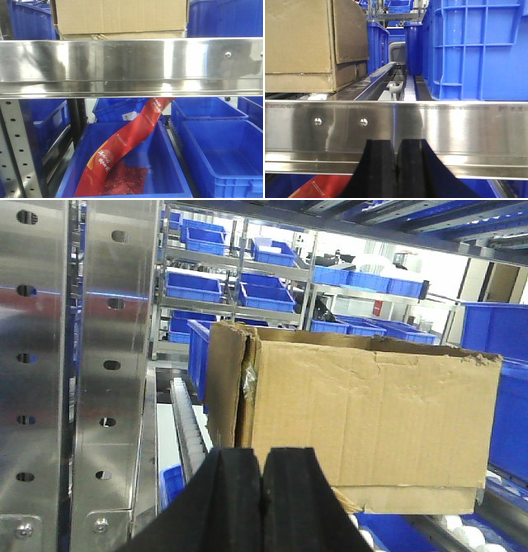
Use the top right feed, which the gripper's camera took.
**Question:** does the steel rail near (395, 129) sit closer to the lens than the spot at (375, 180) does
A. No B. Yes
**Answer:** A. No

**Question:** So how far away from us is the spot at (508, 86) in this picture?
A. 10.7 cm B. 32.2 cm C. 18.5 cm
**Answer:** B. 32.2 cm

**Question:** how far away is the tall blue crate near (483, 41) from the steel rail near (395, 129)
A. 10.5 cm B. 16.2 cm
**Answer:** B. 16.2 cm

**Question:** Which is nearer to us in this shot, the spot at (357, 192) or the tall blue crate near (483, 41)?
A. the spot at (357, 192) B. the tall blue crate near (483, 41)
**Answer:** A. the spot at (357, 192)

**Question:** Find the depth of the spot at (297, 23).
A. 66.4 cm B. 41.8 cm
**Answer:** B. 41.8 cm

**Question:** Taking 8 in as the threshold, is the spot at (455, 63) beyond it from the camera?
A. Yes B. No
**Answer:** A. Yes

